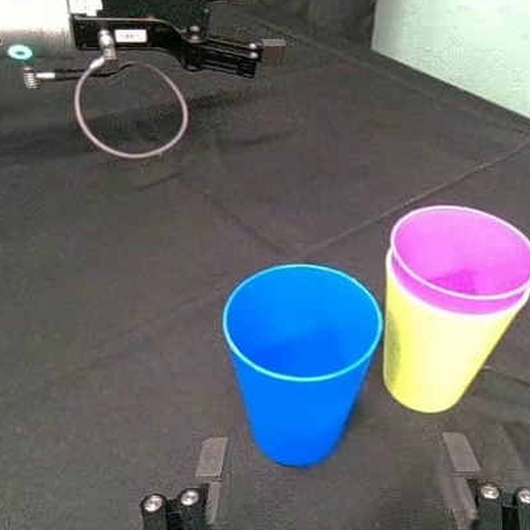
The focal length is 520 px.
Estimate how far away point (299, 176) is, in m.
0.441
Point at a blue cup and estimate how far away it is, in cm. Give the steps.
Position in the image: (299, 358)
Edges: (287, 266), (335, 446)
Apparent span = √((335 - 287)² + (446 - 266)²) = 186 px
Physical span ≈ 8.8 cm
Depth = focal length × physical span / apparent span = 520 × 8.8 / 186 = 24.6 cm
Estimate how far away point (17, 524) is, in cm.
22.4
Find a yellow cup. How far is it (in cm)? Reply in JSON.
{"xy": [441, 349], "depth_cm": 22.8}
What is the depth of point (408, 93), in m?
0.577
